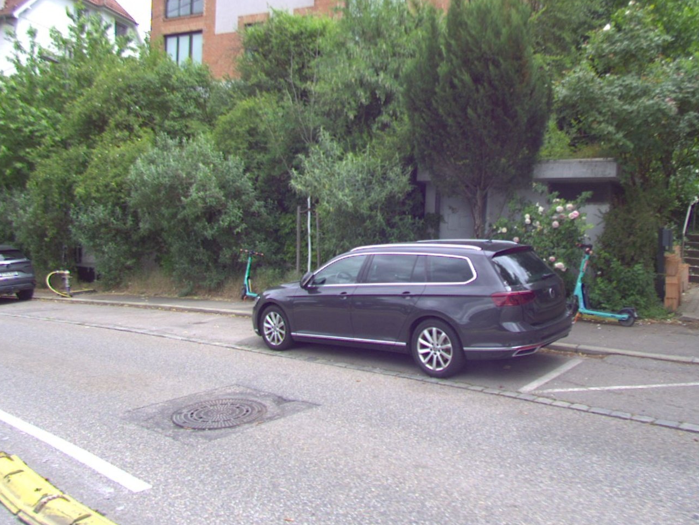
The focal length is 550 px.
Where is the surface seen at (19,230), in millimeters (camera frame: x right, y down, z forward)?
(-12420, -1176, 21359)

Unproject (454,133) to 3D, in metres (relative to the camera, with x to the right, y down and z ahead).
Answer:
(1.77, -2.12, 9.11)

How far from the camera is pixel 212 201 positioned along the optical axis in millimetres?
12964

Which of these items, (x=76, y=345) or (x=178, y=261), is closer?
(x=76, y=345)

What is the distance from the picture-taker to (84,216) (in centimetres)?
1692

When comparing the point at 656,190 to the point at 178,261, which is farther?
the point at 178,261

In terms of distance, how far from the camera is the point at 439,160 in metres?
9.38

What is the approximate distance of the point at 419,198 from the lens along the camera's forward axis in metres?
11.2

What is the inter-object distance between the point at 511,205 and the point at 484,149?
106cm

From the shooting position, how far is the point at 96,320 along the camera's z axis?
1201 centimetres

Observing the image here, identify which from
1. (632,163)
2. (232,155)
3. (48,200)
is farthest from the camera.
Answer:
(48,200)

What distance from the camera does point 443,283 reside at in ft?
19.5

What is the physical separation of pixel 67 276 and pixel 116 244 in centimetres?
164

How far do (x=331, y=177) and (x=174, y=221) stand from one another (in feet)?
17.8

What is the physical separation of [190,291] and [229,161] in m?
3.58

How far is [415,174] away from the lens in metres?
11.6

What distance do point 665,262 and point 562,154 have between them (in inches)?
106

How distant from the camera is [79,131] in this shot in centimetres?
1907

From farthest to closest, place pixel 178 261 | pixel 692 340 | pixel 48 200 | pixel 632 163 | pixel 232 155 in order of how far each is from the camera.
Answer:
pixel 48 200, pixel 178 261, pixel 232 155, pixel 632 163, pixel 692 340

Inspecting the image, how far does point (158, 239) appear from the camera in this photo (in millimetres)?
18333

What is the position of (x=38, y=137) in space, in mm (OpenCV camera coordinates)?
(-10717, -4211, 19480)

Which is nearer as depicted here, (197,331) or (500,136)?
(500,136)

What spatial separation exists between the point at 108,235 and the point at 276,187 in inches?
234
